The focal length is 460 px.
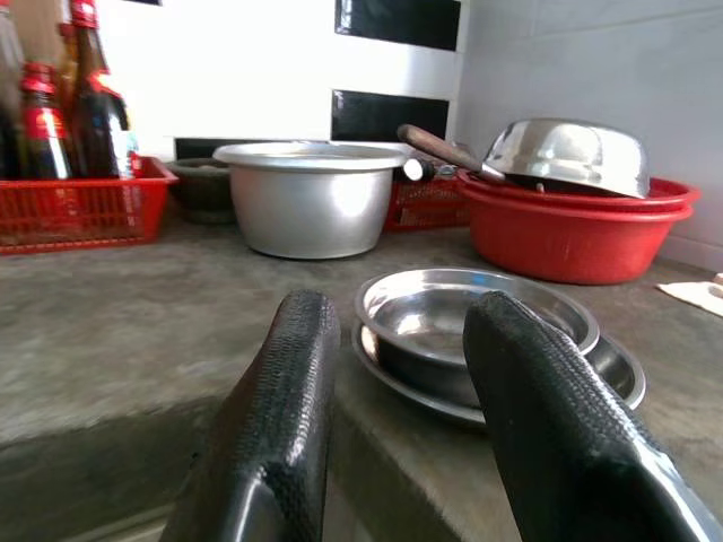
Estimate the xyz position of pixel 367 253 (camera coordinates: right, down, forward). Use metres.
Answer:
(0.009, -0.016, 0.594)

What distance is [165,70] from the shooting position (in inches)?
28.35

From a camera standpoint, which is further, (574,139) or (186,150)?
(186,150)

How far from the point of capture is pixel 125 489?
27.7 centimetres

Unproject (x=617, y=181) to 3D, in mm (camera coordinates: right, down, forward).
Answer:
(272, -90, 484)

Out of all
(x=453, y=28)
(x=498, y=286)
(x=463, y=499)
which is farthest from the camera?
(x=453, y=28)

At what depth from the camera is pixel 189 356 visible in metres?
0.33

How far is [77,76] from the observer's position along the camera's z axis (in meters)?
0.53

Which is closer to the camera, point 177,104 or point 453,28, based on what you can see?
point 177,104

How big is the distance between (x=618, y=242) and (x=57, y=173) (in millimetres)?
629

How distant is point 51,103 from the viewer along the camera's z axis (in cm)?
51.1

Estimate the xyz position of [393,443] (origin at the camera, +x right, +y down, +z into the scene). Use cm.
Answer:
(1.8, 9.9, 25.6)

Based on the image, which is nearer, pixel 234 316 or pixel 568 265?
pixel 234 316

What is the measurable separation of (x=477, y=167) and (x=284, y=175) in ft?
0.67

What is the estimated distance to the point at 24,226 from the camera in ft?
1.66

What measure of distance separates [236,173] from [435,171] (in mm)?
287

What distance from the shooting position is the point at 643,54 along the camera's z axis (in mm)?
650

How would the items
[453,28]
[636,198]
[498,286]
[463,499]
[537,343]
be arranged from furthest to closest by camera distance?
1. [453,28]
2. [636,198]
3. [498,286]
4. [463,499]
5. [537,343]

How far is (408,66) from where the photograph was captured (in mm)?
895

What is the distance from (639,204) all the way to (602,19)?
15.71 inches

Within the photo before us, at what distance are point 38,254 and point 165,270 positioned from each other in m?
0.16

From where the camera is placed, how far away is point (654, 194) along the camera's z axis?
592mm

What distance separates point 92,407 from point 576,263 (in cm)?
47.0
